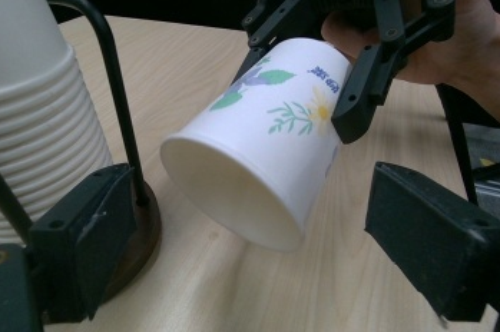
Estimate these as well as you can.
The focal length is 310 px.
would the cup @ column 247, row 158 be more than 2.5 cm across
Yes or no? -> yes
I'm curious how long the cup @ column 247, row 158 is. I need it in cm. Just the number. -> 9.3
